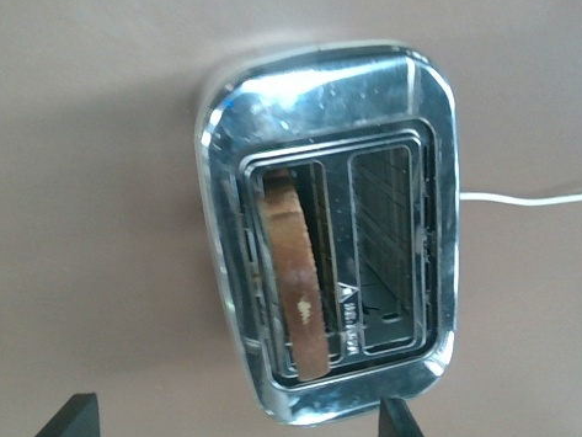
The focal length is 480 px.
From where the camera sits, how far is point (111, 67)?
0.404 metres

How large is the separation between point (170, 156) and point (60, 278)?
16.1 cm

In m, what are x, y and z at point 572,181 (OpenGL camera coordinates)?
(0.307, 0.040, -0.527)

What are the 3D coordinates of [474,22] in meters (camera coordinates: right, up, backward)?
(0.170, 0.182, -0.452)

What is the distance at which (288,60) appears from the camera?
0.853ft

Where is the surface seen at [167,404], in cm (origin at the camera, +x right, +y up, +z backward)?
(-13.7, -20.7, -51.8)

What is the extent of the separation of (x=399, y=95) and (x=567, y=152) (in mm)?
339

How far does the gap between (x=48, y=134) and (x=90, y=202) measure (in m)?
0.069

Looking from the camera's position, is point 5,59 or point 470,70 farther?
point 470,70

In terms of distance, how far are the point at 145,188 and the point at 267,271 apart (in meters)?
0.203

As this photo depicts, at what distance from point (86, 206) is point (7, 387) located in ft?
0.713

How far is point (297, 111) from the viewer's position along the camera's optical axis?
0.261 m

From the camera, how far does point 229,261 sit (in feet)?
0.931

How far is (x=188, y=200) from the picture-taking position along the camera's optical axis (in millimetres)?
451

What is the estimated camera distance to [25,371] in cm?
47.4

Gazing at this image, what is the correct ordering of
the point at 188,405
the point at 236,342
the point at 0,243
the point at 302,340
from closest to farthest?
the point at 302,340, the point at 236,342, the point at 0,243, the point at 188,405

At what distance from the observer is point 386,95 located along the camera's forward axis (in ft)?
0.876

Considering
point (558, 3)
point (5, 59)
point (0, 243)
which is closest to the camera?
point (5, 59)

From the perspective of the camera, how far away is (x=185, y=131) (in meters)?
0.431

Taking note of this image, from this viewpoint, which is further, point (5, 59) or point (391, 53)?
point (5, 59)

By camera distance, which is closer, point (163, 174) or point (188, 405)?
point (163, 174)

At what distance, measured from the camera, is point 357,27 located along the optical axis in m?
0.433

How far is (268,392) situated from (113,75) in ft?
0.951
